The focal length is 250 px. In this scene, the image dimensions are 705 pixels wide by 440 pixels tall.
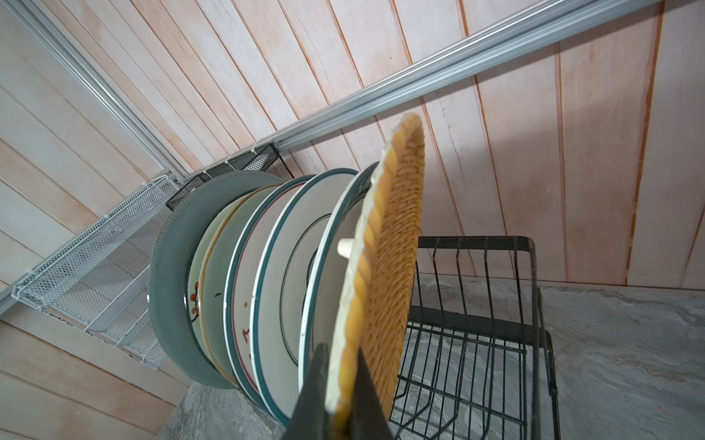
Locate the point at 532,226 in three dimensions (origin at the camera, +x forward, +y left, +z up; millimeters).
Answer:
(383, -308, -16)

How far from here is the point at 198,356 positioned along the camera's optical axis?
21.5 cm

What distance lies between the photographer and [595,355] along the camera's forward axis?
32.3 centimetres

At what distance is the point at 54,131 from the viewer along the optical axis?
0.569 m

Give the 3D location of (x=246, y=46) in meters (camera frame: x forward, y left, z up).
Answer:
(0.409, 0.146, 0.263)

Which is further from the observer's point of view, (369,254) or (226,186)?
(226,186)

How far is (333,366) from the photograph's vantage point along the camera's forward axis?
2.55 inches

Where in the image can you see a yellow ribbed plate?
[397,248]

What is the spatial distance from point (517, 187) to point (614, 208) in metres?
0.108

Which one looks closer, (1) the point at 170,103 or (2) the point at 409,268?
(2) the point at 409,268

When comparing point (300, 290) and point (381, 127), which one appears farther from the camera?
point (381, 127)

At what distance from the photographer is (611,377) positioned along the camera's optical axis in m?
0.303

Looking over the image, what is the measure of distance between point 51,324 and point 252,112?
0.631 m

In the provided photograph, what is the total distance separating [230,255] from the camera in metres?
0.206

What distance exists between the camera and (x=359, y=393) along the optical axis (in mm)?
66

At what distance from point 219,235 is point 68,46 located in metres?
0.754

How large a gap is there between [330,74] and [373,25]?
0.089 metres

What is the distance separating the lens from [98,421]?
59.3 centimetres
